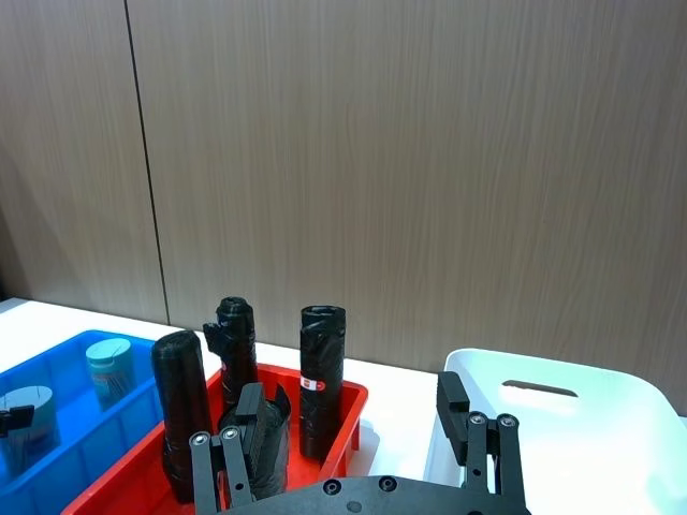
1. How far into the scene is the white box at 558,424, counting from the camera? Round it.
About 44 centimetres from the camera.
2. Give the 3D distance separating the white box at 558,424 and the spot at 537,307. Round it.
Just about 15 centimetres.
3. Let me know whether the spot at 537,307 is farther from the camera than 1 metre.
No.
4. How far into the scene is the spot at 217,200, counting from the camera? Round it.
Its depth is about 64 centimetres.
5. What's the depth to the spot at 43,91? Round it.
It's about 67 centimetres away.
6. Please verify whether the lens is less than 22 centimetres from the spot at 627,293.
No.
